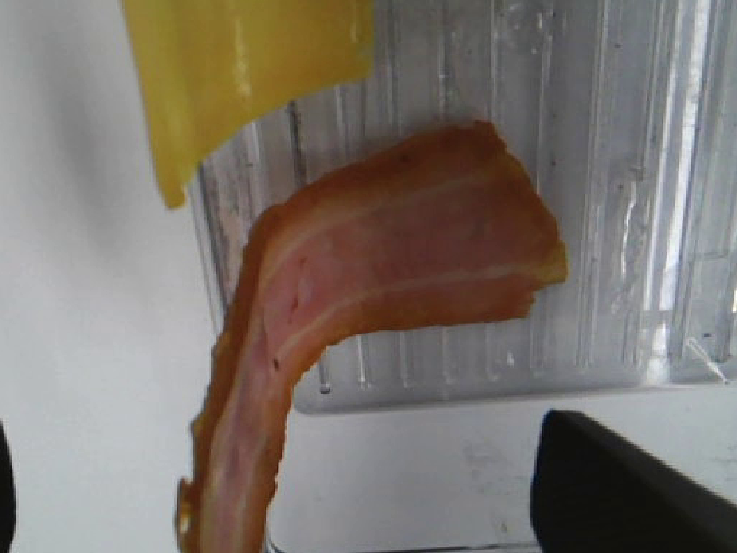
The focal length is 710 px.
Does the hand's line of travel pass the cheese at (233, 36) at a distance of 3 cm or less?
No.

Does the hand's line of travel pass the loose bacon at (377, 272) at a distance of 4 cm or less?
Yes.

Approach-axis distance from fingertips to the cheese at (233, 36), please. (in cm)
Roughly 2.3 cm.

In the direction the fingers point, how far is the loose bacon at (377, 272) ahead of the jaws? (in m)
Roughly 0.055 m.

